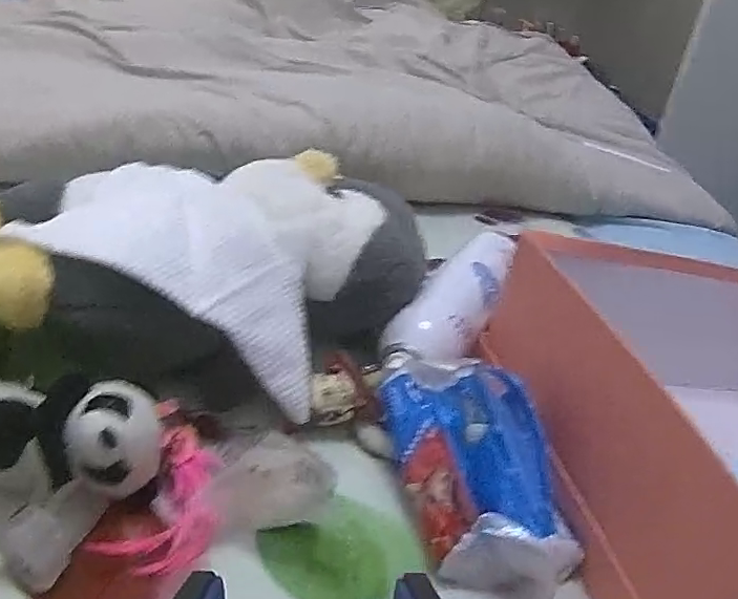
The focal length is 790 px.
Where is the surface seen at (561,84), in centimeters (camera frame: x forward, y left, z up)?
(139.2, -35.6, 40.4)

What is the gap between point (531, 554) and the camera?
1.224 feet

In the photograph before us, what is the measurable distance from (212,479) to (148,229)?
0.145 m

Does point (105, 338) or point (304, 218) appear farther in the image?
point (304, 218)

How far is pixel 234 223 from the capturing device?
1.530 ft

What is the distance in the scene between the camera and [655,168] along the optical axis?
114.4cm

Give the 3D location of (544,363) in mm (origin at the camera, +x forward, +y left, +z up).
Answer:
(487, -111, -39)

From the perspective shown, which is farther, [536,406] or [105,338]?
[536,406]

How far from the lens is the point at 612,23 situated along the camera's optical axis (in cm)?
220.8

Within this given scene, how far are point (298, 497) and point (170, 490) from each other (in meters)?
0.072

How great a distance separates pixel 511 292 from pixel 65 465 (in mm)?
319

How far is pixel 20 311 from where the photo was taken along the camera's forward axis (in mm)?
376

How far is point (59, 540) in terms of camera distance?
0.326m

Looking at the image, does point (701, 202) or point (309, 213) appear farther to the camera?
point (701, 202)

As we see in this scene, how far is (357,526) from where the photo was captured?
1.341ft

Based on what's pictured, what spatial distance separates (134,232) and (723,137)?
212.5cm

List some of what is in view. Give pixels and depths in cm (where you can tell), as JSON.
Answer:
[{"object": "blue-and-red wrapper", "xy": [470, 473], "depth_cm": 43.1}, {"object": "grey duvet", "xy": [269, 64]}, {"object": "small panda plush", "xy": [92, 439], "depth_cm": 34.3}, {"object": "big grey-and-white penguin plush", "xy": [206, 254], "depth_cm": 43.1}, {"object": "white bottle", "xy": [459, 297], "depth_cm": 56.5}, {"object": "open pink box", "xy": [712, 485], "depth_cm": 32.9}]

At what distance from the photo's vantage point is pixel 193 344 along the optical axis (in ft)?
1.405
